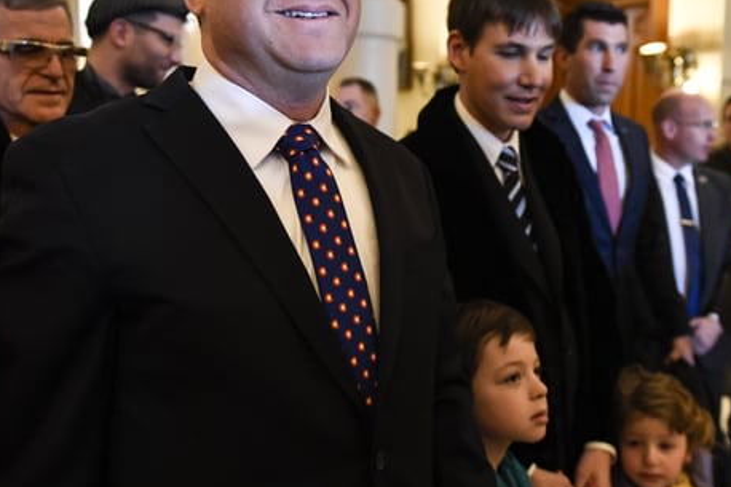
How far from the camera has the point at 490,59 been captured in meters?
2.12

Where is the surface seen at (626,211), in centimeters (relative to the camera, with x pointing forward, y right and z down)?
(263, 77, -9)

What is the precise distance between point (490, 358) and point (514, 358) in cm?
5

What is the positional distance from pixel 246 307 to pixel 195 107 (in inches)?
12.0

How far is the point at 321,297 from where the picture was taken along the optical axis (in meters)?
1.27

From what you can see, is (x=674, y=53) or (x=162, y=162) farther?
(x=674, y=53)

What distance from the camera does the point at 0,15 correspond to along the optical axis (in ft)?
6.99

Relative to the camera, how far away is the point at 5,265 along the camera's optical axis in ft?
3.85

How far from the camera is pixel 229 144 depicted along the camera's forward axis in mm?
1265

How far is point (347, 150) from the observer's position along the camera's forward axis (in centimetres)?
145

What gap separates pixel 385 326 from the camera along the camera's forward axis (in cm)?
128

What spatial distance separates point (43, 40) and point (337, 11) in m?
1.06

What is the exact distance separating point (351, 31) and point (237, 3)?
0.18m

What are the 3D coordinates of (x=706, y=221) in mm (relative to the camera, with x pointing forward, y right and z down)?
(3813, 1474, -97)

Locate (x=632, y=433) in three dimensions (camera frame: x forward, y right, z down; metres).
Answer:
(2.10, 0.63, 0.45)

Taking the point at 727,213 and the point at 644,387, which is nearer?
the point at 644,387

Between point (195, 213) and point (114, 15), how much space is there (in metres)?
1.89

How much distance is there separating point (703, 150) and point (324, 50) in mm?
2914

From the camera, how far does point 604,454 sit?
204 cm

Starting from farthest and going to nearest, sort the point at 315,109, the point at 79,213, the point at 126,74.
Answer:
1. the point at 126,74
2. the point at 315,109
3. the point at 79,213

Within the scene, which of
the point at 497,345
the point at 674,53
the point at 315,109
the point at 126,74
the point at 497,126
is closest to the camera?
the point at 315,109

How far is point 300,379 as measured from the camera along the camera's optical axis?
46.7 inches
